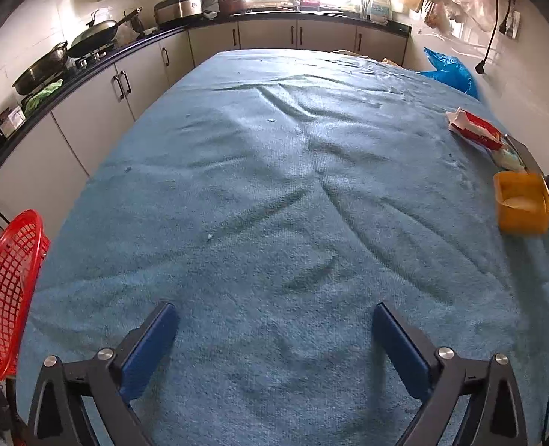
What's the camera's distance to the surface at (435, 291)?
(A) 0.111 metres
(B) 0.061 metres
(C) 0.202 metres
(A) 0.111 metres
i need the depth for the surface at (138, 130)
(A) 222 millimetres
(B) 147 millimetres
(A) 222 millimetres
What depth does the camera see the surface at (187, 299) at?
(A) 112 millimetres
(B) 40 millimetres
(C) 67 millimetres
(A) 112 millimetres
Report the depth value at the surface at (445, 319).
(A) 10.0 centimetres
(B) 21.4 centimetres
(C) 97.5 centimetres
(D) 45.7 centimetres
(A) 10.0 centimetres
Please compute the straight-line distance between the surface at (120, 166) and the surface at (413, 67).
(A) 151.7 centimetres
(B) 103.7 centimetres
(A) 151.7 centimetres
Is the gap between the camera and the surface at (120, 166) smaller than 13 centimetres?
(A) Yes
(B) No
(B) No
